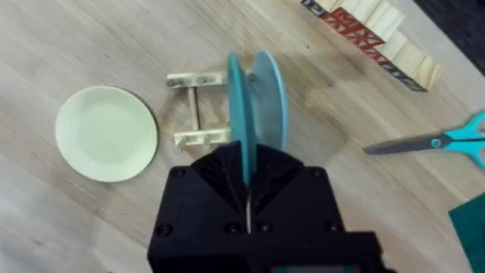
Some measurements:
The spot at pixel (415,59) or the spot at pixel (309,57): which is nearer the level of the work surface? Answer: spot at pixel (309,57)
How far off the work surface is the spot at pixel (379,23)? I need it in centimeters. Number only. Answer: 5.9
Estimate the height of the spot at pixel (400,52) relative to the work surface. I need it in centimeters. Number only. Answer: 2.9
